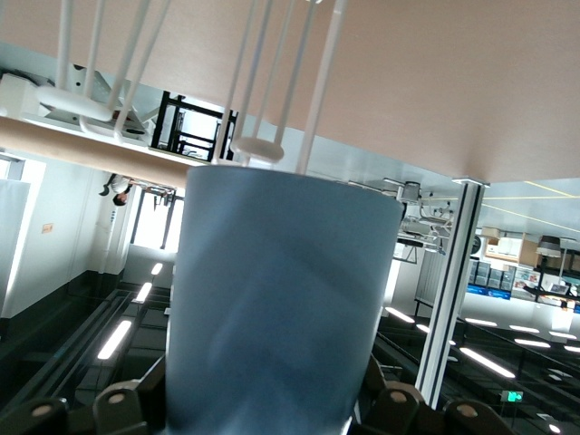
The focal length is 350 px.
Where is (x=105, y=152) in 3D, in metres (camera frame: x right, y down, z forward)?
(-0.087, -0.032, 0.163)

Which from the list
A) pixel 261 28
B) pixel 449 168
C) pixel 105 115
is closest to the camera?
pixel 105 115

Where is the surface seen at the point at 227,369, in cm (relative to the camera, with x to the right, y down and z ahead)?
(-1.9, 4.3, 10.2)

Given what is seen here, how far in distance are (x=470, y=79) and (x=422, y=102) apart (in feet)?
0.271

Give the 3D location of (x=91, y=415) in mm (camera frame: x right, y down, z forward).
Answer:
(-58, 56, 100)

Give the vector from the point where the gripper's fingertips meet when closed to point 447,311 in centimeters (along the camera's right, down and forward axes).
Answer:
(35.5, 13.9, 61.7)

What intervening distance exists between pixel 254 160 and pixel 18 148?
0.105m

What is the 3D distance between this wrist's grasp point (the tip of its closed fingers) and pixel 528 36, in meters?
0.293

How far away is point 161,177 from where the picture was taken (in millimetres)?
172

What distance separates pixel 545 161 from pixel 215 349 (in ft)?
2.003

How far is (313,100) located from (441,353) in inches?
25.38

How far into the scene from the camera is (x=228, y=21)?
33.1 cm

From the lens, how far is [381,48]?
12.72 inches

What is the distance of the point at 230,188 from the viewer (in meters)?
0.100

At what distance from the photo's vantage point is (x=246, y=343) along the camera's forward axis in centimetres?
10.1

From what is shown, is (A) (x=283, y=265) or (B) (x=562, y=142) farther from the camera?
(B) (x=562, y=142)

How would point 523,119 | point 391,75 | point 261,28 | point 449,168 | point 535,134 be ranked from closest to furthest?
1. point 261,28
2. point 391,75
3. point 523,119
4. point 535,134
5. point 449,168

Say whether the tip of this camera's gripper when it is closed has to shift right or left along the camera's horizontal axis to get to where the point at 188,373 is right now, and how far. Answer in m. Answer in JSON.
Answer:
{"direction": "left", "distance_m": 0.022}

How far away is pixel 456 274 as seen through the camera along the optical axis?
776 millimetres

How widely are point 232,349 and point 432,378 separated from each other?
0.834 m

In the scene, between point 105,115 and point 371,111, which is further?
point 371,111

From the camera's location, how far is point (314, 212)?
9.8cm

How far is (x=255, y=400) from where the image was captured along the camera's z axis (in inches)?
4.00

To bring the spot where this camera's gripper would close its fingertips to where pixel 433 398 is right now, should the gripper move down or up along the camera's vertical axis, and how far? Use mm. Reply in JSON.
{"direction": "down", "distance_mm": 344}

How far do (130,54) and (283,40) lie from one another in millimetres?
149

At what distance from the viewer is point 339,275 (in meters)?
0.103

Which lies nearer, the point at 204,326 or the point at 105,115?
the point at 204,326
